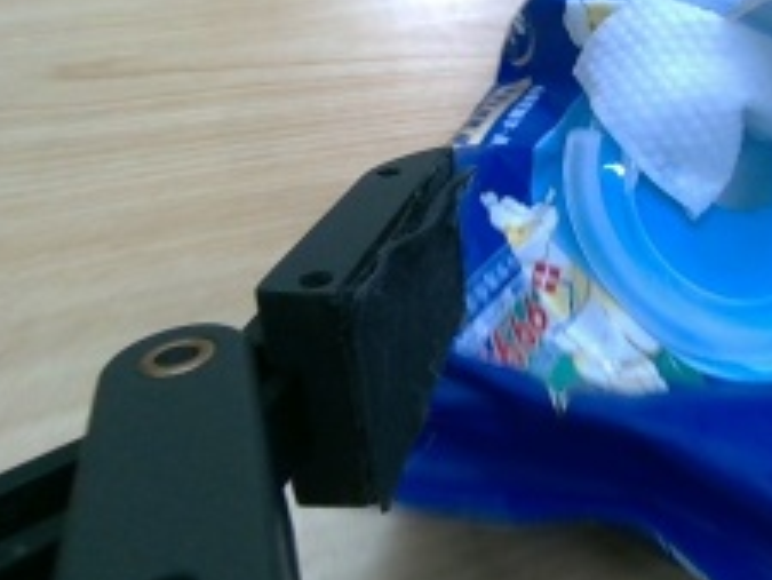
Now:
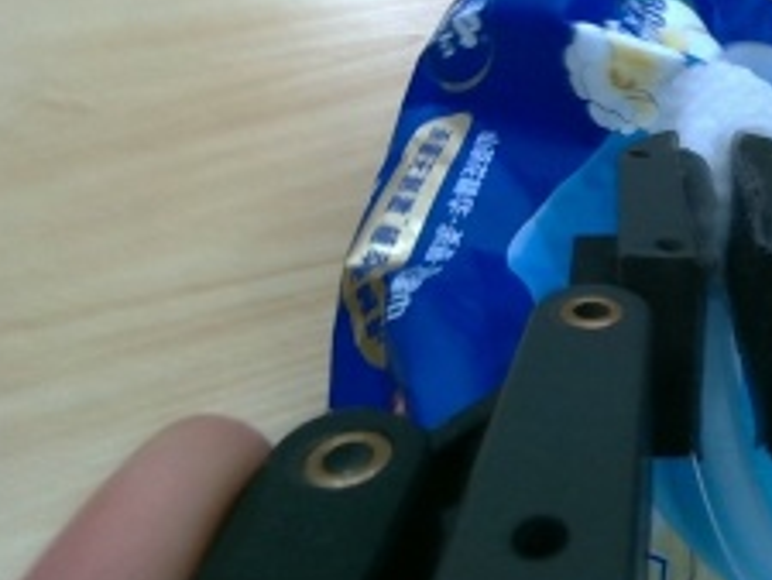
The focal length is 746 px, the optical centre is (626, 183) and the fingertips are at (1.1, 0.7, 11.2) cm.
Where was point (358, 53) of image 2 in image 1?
out of view
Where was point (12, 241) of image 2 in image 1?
[177, 16]
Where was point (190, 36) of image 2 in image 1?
out of view
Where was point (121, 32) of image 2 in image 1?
out of view
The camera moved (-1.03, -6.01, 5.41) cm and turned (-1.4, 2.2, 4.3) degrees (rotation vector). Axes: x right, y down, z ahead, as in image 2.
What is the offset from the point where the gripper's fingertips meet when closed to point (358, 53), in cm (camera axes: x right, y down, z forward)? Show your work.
In image 1: out of view, so can't triangulate
Depth by eye ≈ 22.6 cm
Right of the camera = (x − centre x) × depth ÷ focal length = (358 − 626) × 22.6 ÷ 746 = -8.1 cm
Down from the camera = (y − centre y) × depth ÷ focal length = (53 − 183) × 22.6 ÷ 746 = -3.9 cm
From the fingertips = (right, down, depth) − fingertips = (-8.1, -3.9, 22.6) − (1.1, 0.7, 11.2) = (-9.2, -4.6, 11.4) cm
Between the fingers? no
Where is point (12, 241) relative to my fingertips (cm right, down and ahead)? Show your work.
In image 1: (177, 16)
Lens distortion: small
Without the rotation = (177, 16) rotated by (1.4, -2.2, -4.3) degrees = (122, 29)
Disparity in y = 29 − 241 = -212 px
Pixels from centre = 29 − 183 = -154 px
Depth = (focal length × move down − pixels from centre × move ahead) ÷ disparity = (746 × (-6.01) − (-154) × 5.41) ÷ (-212) = (-4483.46 − (-833.14)) ÷ (-212) = -3650.32 ÷ (-212) = 17.2 cm
Right of the camera ≈ -14.4 cm
Down from the camera ≈ 1.4 cm
From the fingertips = (right, down, depth) − fingertips = (-14.4, 1.4, 17.2) − (1.1, 0.7, 11.2) = (-15.5, 0.7, 6.0) cm
Between the fingers? no
